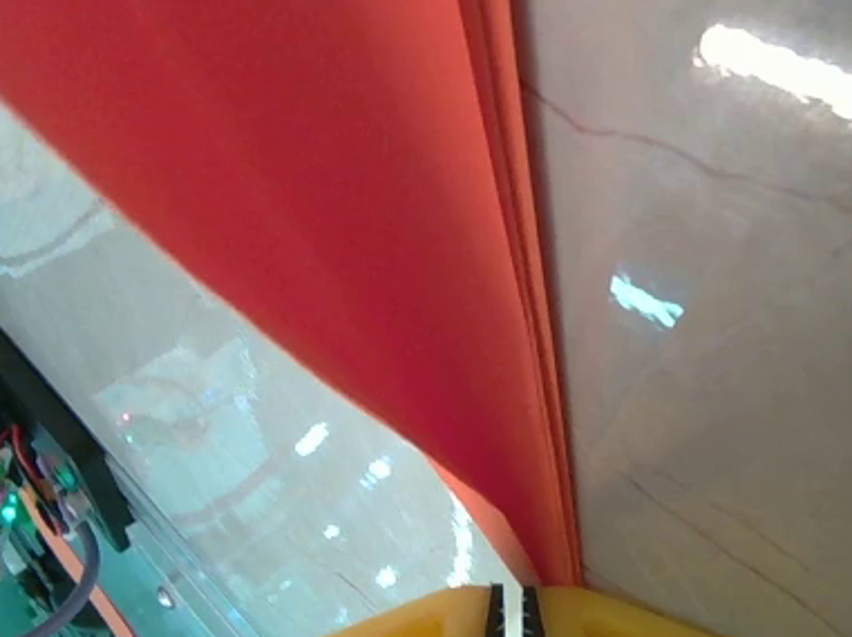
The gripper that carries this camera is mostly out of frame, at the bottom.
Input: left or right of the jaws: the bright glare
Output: right
